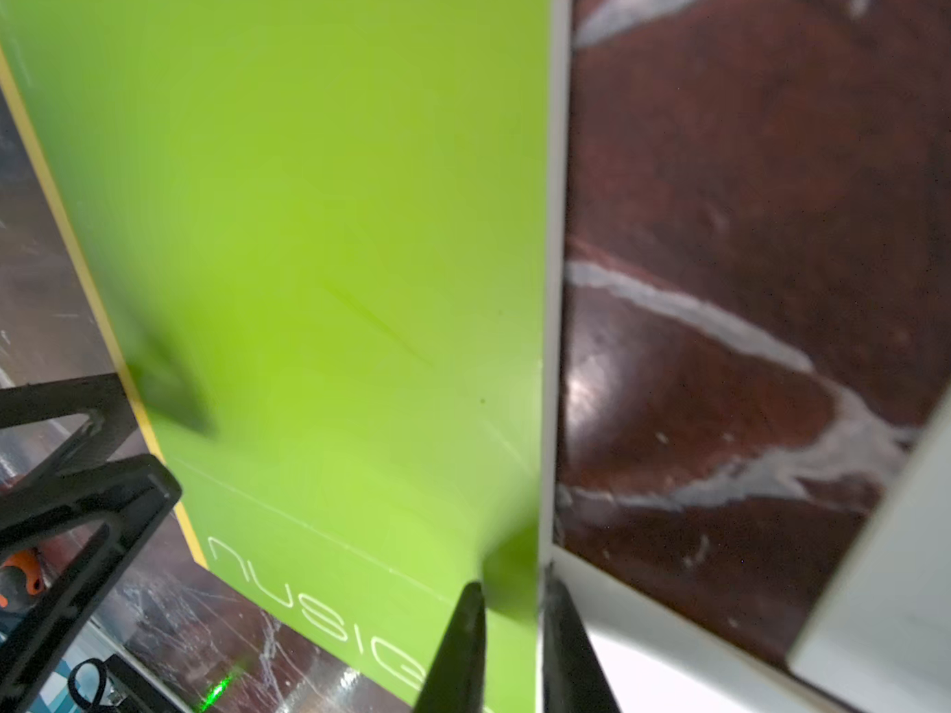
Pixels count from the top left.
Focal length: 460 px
whats the distance to the cover @ (291, 222) from the gripper fingers
Measure in cm.
Answer:
8.4 centimetres.
